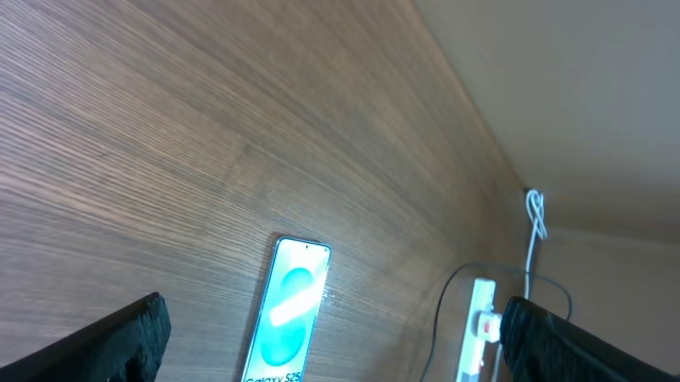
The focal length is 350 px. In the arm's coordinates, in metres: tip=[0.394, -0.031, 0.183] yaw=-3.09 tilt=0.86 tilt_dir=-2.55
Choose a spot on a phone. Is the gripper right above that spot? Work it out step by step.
Phone: pixel (301, 261)
Spot straight below the gripper: (135, 227)
Offset right in the image: about 0.141 m
Offset up in the image: about -0.047 m
Image right, in the arm's axes = (cos(yaw), sin(yaw)) = (cos(-3.09), sin(-3.09)) = (-0.999, -0.052)
Image up, in the arm's axes = (-sin(yaw), cos(yaw)) = (0.052, -0.999)
Move = offset right * image right + offset up * image up = 0.141 * (-0.999, -0.052) + (-0.047) * (0.052, -0.999) = (-0.143, 0.040) m
New position = tip + move = (0.394, -0.031) + (-0.143, 0.040) = (0.251, 0.009) m
Distance to move = sqrt((-0.143)^2 + 0.040^2) = 0.148 m
Lined up (within 0.02 m)? 0.148 >= 0.02, so no
